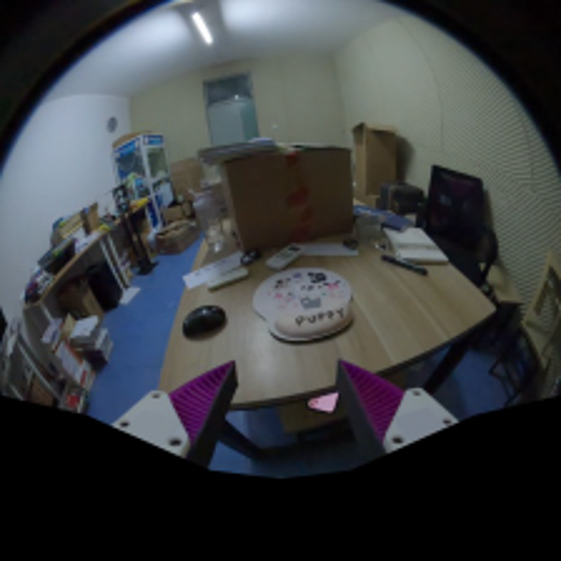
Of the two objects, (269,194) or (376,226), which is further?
(376,226)

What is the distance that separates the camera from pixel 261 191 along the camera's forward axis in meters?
0.623

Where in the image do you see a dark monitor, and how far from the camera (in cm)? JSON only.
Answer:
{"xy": [457, 211], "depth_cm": 104.9}

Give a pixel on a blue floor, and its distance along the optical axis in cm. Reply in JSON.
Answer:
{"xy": [138, 319], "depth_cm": 164.9}

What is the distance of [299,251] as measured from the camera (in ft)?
2.173

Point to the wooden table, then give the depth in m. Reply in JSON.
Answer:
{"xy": [376, 314], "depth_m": 0.429}

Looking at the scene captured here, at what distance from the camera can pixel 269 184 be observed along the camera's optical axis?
0.616 metres

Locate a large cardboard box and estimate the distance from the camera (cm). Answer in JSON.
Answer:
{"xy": [286, 191], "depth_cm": 64.1}

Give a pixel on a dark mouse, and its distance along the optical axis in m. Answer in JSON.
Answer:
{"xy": [204, 319], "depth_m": 0.446}

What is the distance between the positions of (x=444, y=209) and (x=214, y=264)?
148.0 centimetres

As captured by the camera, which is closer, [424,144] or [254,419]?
[254,419]

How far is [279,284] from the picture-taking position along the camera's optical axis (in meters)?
0.557

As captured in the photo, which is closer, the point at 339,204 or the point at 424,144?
the point at 339,204

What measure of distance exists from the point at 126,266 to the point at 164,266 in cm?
54.3

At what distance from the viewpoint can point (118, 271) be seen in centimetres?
203.0

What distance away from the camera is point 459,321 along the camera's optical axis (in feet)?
1.171

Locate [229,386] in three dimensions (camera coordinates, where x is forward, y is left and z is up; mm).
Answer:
(128, 34, -70)

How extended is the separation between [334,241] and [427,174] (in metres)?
1.779

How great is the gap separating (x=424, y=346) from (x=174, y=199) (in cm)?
371.9

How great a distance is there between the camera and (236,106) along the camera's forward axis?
2815mm

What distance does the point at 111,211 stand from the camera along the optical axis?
233.6 cm

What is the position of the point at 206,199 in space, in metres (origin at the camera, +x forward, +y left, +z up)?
(0.686, 0.254, 0.277)
